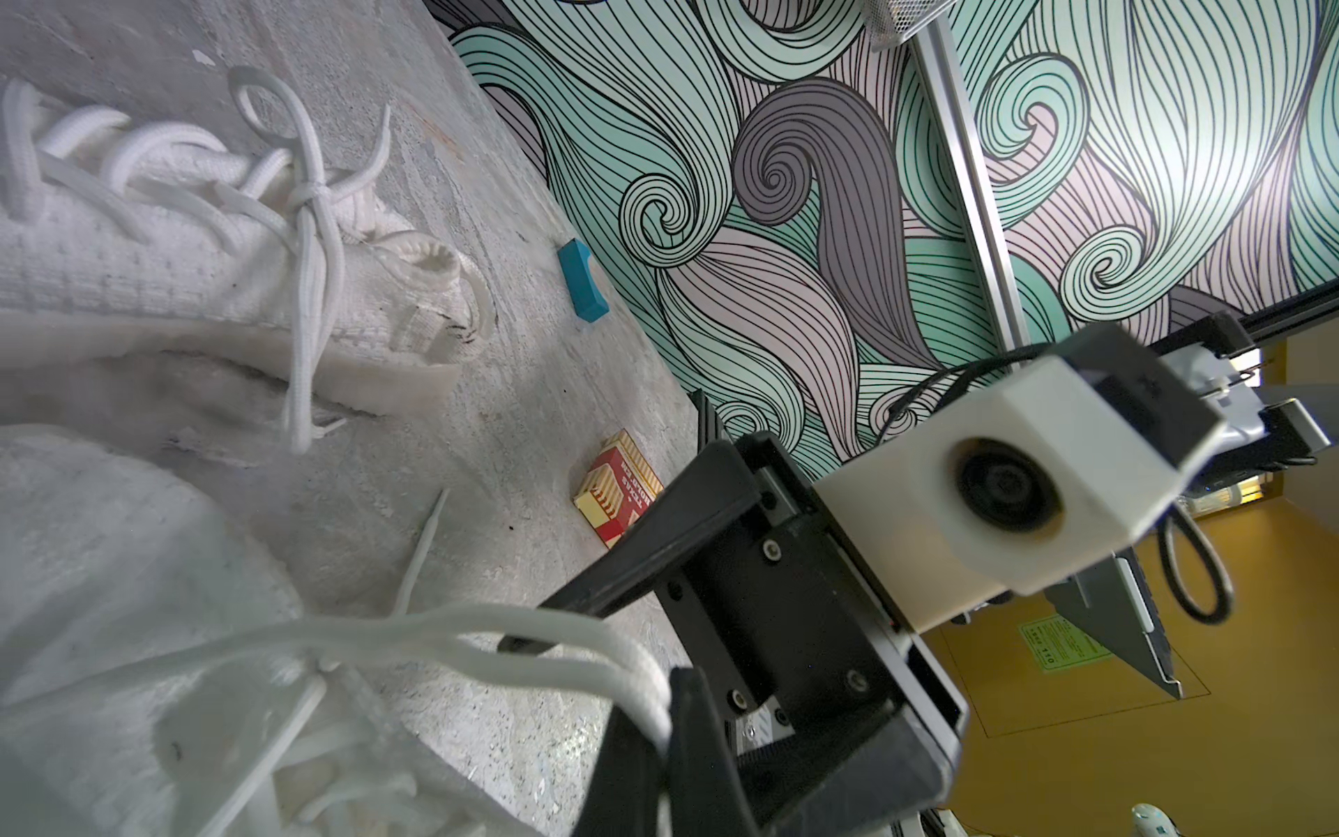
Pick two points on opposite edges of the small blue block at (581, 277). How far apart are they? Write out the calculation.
Real size ≈ 8.2 cm
Edges: (569, 241), (595, 319)
Apparent size = sqrt((595 - 569)^2 + (319 - 241)^2) = 82 px
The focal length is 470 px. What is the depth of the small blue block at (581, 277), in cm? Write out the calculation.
Depth = focal length * real size / apparent size = 470 * 8.2 / 82 = 47.0 cm
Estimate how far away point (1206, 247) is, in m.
0.586
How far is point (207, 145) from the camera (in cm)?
14.3
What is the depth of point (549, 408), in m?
0.361
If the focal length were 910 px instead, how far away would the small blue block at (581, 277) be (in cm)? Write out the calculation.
Depth = focal length * real size / apparent size = 910 * 8.2 / 82 = 91.0 cm
